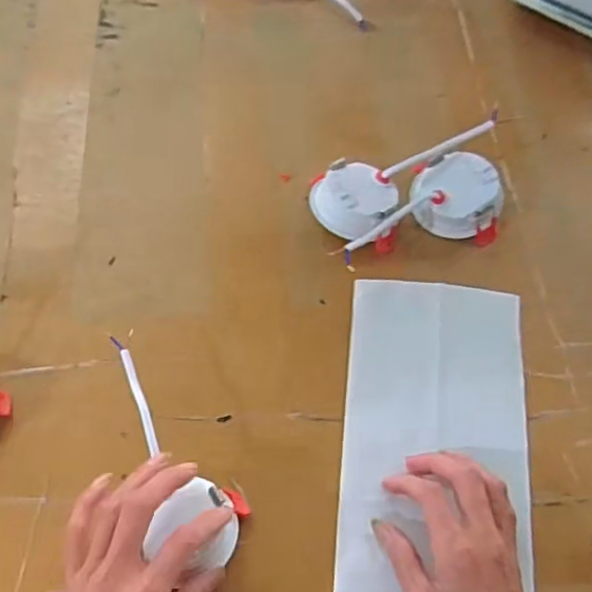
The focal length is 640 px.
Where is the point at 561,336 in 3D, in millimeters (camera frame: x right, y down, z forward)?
(203, 32, 508)

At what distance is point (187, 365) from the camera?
1.546 feet

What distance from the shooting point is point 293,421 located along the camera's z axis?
17.91 inches

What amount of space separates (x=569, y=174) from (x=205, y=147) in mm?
320

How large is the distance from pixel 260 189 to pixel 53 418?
0.253 metres

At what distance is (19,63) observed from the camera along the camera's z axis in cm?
61.3

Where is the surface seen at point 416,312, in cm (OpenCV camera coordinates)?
(9.2, 1.4, 50.3)

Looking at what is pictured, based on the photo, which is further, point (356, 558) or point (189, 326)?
point (189, 326)

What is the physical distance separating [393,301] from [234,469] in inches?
7.03

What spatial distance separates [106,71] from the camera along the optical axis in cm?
61.1

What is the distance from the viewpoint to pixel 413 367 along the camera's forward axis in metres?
0.481

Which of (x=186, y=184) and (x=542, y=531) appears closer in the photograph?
(x=542, y=531)

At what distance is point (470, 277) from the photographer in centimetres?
52.9

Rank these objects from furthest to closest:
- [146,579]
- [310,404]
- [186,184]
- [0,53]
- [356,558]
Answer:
[0,53] → [186,184] → [310,404] → [356,558] → [146,579]

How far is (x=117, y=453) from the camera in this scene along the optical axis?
43.6 cm

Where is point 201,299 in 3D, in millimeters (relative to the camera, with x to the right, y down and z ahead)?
(-75, 3, 500)

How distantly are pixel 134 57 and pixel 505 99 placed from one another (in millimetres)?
348

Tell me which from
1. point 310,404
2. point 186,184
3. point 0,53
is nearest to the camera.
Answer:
point 310,404

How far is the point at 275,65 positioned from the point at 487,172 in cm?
22.7

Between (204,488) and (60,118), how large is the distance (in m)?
0.368

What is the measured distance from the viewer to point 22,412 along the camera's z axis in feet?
1.448

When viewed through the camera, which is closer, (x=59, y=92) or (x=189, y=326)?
(x=189, y=326)

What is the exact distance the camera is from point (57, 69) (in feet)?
2.005
